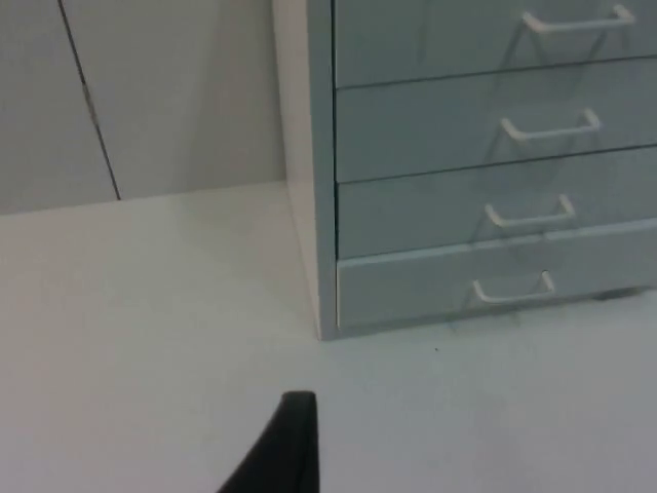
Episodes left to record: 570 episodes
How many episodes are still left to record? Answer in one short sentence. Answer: There are 570 episodes left to record.
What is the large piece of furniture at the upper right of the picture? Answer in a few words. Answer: A grey chest of drawers
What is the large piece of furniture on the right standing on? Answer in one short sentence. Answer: It is standing on a smooth, pale surface.
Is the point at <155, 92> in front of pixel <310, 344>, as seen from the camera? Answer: No.
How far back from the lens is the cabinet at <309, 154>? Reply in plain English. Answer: The camera sees the cabinet at <309, 154> at a depth of 0.455 m.
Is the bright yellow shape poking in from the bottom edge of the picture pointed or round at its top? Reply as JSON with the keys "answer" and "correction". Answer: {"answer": "pointed", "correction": "The shape at the bottom edge is black, not bright yellow."}
